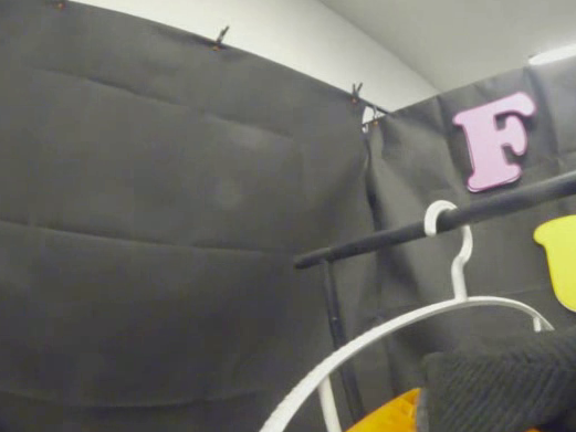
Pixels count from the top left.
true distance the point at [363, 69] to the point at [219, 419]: 194.6 centimeters
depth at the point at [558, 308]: 63.7 centimeters
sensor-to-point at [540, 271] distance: 70.1 centimeters
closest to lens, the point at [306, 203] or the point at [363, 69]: The point at [306, 203]
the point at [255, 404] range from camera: 78.0 centimeters
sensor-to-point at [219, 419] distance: 72.9 centimeters
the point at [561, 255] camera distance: 65.5 centimeters
